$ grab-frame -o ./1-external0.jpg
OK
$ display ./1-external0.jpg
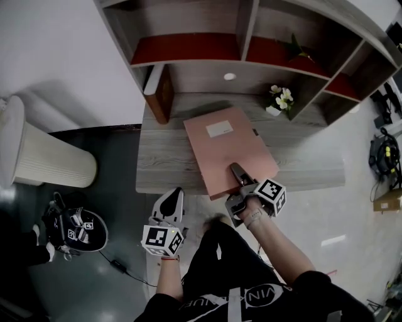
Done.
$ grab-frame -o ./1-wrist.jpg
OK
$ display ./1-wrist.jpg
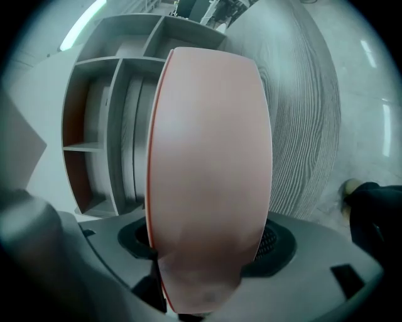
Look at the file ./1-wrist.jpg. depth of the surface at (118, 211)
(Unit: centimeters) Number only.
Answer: 29.0
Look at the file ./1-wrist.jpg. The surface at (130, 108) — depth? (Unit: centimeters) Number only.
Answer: 30.2
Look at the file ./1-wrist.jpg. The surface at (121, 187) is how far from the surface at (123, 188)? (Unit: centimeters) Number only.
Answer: 2.3
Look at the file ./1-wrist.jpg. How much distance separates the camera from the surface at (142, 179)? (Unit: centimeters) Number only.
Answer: 41.3
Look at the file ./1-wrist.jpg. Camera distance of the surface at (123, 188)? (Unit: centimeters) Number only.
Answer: 37.4
